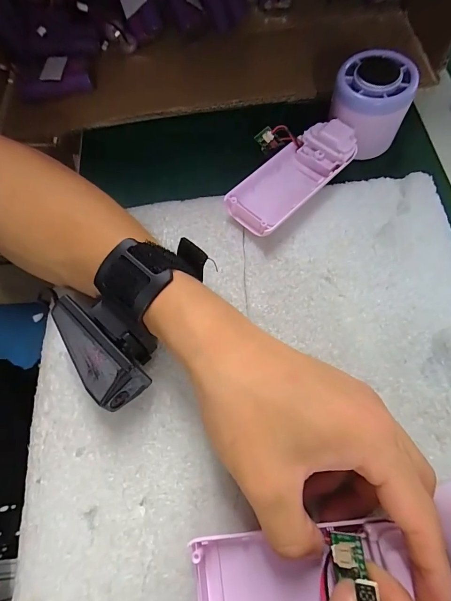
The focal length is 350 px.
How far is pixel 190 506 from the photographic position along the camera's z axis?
0.614 ft

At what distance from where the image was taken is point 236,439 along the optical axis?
0.473 ft

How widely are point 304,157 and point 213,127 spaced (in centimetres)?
11.3

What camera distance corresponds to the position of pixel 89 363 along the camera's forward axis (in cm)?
18.7

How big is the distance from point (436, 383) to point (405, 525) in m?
0.097

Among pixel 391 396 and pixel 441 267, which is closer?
pixel 391 396

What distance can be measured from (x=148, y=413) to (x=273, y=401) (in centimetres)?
9.5

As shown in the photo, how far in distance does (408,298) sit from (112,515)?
0.217 m

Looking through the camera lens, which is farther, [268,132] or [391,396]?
[268,132]

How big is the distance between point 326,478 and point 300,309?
99 mm

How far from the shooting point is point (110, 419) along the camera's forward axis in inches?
8.12

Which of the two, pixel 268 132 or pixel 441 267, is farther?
pixel 268 132

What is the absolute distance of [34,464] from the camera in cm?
19.8

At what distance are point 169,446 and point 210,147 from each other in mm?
293

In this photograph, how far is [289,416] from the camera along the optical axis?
141 millimetres

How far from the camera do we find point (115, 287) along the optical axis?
0.176 metres

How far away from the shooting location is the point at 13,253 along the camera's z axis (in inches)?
8.75

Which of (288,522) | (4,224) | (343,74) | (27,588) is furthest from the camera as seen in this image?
(343,74)

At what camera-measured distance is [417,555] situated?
136 millimetres

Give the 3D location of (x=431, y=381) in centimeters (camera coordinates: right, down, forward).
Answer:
(12.3, 4.8, 20.6)

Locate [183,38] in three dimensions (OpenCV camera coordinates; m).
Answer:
(-0.041, -0.256, 0.339)

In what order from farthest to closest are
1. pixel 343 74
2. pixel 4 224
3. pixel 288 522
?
pixel 343 74 → pixel 4 224 → pixel 288 522

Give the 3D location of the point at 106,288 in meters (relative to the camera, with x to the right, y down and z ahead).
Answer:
(-0.062, -0.006, 0.180)
